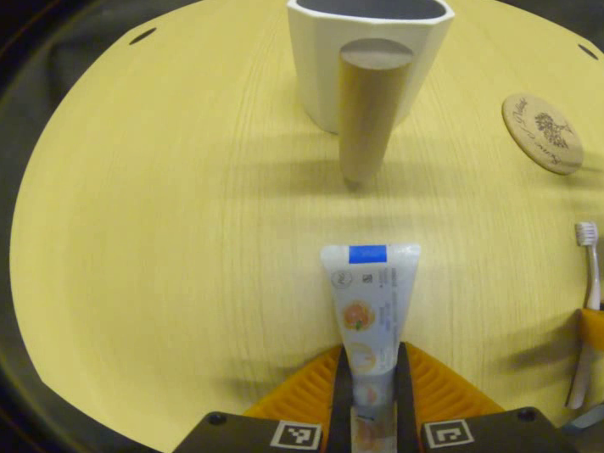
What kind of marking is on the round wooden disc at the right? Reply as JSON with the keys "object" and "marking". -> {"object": "round wooden disc", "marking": "dark picture with lettering"}
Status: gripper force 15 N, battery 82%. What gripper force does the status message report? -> 15 N
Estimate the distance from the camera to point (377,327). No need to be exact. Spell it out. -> Four inches.
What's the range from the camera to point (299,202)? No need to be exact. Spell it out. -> Six inches.
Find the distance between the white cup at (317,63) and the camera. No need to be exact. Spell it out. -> Four inches.
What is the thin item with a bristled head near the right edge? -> A toothbrush
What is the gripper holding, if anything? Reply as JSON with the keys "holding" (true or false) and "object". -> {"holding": true, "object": "toothpaste tube"}
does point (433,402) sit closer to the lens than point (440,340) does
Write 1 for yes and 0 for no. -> 1
